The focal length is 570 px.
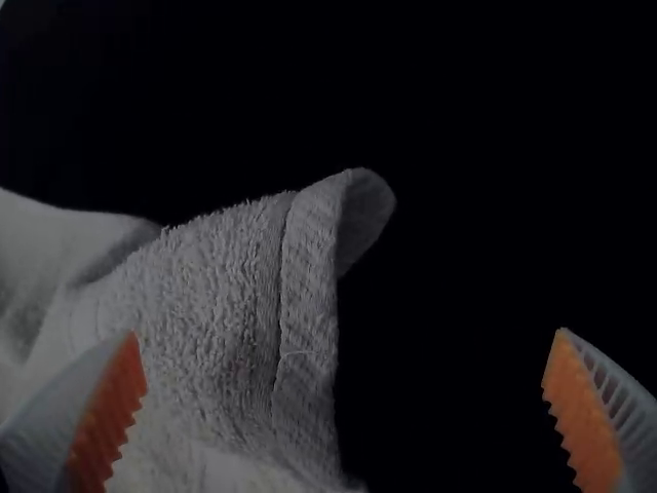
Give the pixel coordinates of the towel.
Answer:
[205,299]

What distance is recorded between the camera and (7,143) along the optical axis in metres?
0.362

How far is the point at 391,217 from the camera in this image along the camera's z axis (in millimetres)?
185
